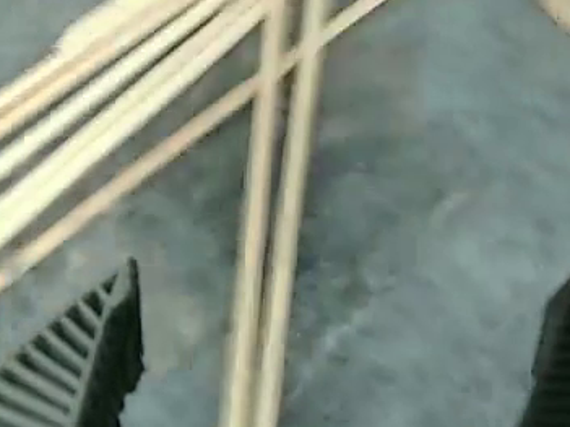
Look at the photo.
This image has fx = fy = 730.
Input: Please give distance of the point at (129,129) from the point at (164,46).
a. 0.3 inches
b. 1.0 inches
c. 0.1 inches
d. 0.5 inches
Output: b. 1.0 inches
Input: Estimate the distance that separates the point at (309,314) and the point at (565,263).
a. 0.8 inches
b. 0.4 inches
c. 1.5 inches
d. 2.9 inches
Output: d. 2.9 inches
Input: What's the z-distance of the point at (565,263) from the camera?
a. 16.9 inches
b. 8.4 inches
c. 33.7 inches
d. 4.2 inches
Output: b. 8.4 inches
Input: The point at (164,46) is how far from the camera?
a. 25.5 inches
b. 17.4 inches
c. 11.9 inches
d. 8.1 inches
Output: d. 8.1 inches
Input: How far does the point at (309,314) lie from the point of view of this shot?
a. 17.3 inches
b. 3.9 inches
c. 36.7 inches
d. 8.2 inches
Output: d. 8.2 inches
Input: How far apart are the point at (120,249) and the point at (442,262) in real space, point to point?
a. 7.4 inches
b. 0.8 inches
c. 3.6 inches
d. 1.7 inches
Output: c. 3.6 inches
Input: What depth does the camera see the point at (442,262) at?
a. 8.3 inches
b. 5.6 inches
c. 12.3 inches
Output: a. 8.3 inches
